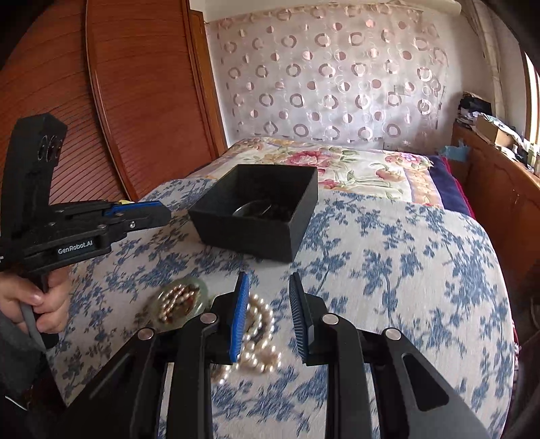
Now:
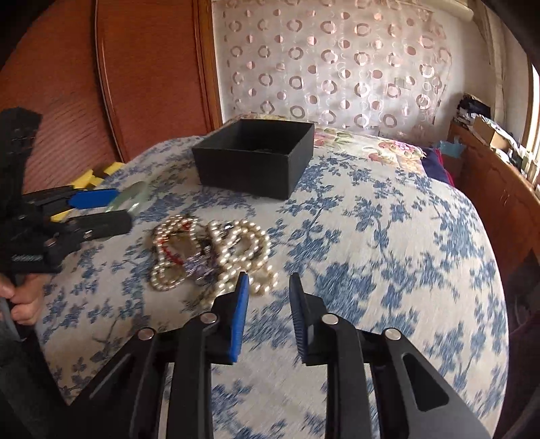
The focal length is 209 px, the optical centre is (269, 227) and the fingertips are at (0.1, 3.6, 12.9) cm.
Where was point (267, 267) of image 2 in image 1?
[271, 347]
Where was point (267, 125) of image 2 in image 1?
[266, 170]
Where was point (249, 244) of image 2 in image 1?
[253, 321]
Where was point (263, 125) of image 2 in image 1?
[262, 170]
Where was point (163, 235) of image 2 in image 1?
[167, 309]
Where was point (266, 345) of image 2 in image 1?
[271, 419]
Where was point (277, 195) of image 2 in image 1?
[281, 258]
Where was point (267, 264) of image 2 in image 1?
[271, 344]
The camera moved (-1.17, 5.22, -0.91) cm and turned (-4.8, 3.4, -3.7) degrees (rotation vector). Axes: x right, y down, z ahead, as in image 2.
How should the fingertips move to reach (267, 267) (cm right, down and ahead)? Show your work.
Match in image 1: (271, 347)
Lens distortion: too large to triangulate
Estimated depth ≈ 16.5 cm
Right of the camera = (x - centre x) × depth / focal length = (267 - 269) × 16.5 / 209 = -0.2 cm
Down from the camera = (y - centre y) × depth / focal length = (267 - 227) × 16.5 / 209 = 3.2 cm
Offset = (right, down, depth) - fingertips = (-0.2, 3.2, 16.5) - (0.1, 3.6, 12.9) = (-0.3, -0.4, 3.6) cm
Between the fingers? no
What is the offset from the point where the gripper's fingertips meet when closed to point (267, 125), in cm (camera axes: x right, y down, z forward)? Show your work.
Match in image 1: (266, 170)
Lens distortion: too large to triangulate
Estimated depth ≈ 30.1 cm
Right of the camera ≈ -0.2 cm
Down from the camera ≈ -16.2 cm
Offset = (right, down, depth) - fingertips = (-0.2, -16.2, 30.1) - (0.1, 3.6, 12.9) = (-0.3, -19.8, 17.2) cm
Between the fingers? no
